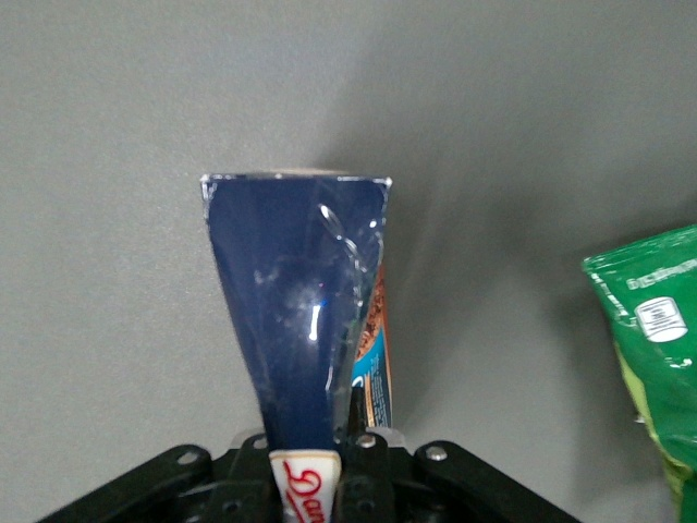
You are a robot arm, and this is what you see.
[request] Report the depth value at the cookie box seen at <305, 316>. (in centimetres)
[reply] 9.6 cm
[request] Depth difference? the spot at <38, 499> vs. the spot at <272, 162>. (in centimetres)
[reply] 4.3 cm
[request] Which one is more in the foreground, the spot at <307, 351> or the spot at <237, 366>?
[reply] the spot at <307, 351>
